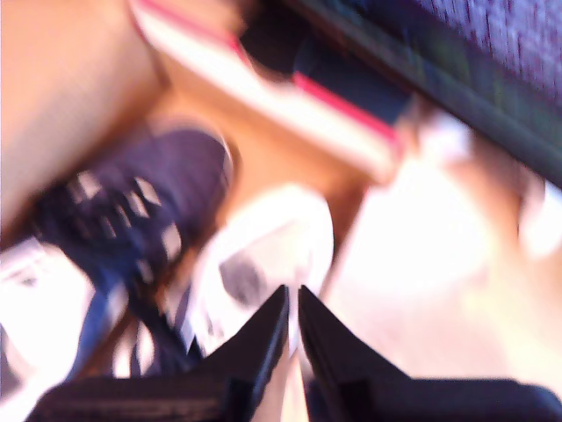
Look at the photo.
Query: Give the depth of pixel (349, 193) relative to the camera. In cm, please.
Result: 36 centimetres
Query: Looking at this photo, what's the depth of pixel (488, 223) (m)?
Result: 0.38 metres
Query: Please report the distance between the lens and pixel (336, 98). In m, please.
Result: 0.25 metres
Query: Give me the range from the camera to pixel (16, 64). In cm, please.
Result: 25 centimetres
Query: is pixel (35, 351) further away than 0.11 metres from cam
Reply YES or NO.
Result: YES
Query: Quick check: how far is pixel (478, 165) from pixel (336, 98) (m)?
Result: 0.21 metres
